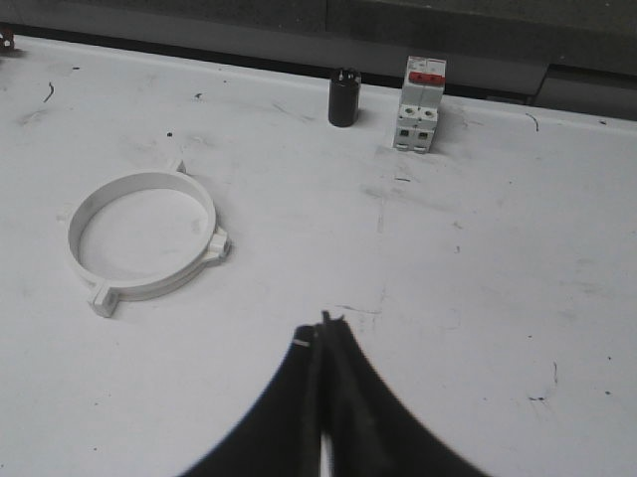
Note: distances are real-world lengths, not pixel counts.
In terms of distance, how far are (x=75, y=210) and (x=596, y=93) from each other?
0.513 metres

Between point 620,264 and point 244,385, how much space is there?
0.317 metres

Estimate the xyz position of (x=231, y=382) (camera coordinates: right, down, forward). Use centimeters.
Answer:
(-5.8, 10.7, 34.0)

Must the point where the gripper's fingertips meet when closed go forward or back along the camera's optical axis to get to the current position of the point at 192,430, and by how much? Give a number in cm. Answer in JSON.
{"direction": "forward", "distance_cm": 20.3}

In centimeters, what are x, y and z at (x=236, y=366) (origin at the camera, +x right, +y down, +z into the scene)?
(-5.6, 9.8, 34.7)

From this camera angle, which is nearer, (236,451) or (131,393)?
(236,451)

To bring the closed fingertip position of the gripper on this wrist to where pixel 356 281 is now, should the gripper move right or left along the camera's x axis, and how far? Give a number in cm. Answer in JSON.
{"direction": "right", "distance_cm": 3.0}

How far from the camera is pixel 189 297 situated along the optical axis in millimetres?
380

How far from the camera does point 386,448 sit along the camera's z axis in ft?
0.217

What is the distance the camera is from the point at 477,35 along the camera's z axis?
470 millimetres

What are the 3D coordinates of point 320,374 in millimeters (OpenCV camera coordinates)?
(1, 27, 88)

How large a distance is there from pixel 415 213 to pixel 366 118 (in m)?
0.130

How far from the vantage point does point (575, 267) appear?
0.404m

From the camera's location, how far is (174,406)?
1.079ft

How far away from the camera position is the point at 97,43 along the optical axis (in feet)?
1.899

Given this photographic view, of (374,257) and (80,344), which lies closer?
(80,344)

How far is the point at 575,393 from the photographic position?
34.0 centimetres

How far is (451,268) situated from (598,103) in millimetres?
275

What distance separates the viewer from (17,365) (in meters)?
0.344

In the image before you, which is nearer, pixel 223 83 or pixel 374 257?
pixel 374 257

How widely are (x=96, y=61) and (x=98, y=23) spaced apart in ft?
0.147

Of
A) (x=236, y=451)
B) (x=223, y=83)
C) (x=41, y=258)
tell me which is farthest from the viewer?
(x=223, y=83)

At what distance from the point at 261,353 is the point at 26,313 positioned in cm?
17.8

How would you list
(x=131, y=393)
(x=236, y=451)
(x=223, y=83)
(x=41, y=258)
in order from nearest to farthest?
(x=236, y=451) → (x=131, y=393) → (x=41, y=258) → (x=223, y=83)

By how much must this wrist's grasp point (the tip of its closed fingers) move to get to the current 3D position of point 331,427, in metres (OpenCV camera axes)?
(0.000, 0.003, -0.030)

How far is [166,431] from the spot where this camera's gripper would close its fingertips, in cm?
24.7

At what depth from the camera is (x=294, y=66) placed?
1.827 ft
